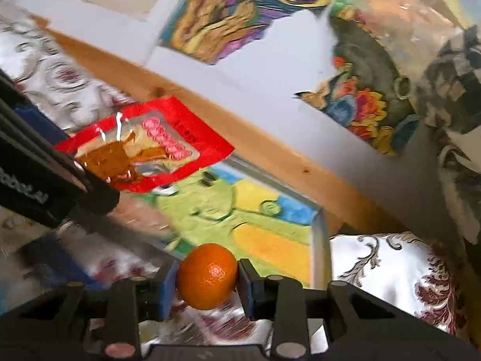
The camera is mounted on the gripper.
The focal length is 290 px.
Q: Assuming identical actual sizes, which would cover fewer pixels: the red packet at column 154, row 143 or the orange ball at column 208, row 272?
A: The red packet.
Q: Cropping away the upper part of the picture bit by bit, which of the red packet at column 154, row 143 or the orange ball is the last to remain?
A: The orange ball.
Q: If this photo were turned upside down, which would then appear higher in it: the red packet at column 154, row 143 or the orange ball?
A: The orange ball.
